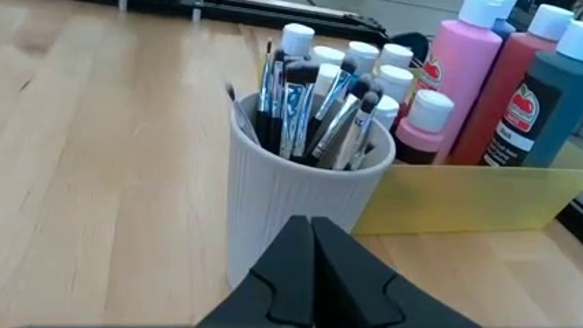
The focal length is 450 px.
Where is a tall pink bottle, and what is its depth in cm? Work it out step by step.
Position in the image: (466, 45)
Opposite edges: (426, 61), (481, 86)
Apparent span = √((481 - 426)² + (86 - 61)²) = 60 px
Physical span ≈ 4.8 cm
Distance = focal length × physical span / apparent span = 450 × 4.8 / 60 = 36.0 cm
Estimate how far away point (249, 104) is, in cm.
23.7
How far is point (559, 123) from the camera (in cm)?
32.8
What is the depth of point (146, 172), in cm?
34.3
